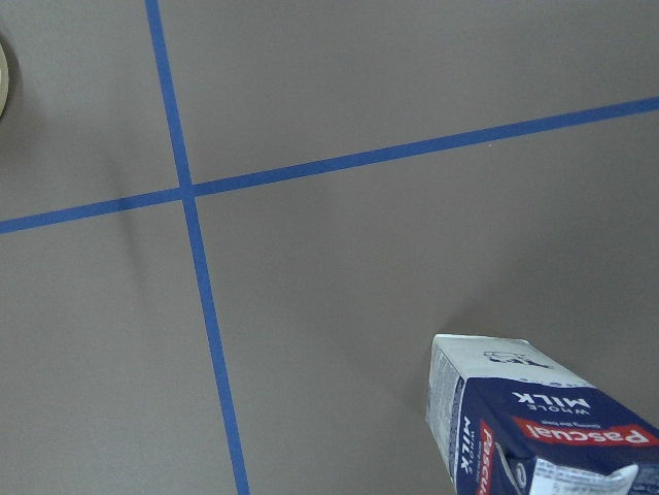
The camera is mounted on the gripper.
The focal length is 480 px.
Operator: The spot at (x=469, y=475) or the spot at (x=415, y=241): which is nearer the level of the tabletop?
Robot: The spot at (x=415, y=241) is lower.
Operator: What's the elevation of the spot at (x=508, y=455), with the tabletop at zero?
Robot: Its height is 7.0 inches.
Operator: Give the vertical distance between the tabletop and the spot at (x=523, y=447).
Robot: Its height is 7.3 inches.
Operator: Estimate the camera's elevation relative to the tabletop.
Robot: It's 14.9 inches up.
